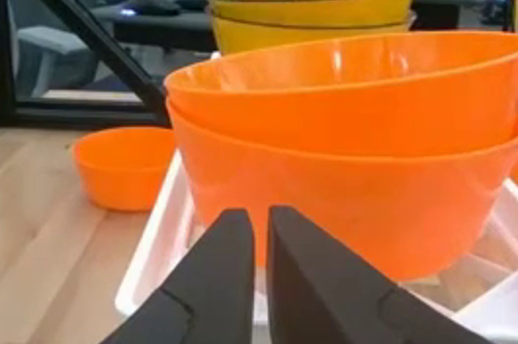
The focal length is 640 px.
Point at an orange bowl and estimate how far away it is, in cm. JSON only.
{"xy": [403, 208], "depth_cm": 16.4}
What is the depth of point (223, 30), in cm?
34.0
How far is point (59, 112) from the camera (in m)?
0.810
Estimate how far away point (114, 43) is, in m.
0.763
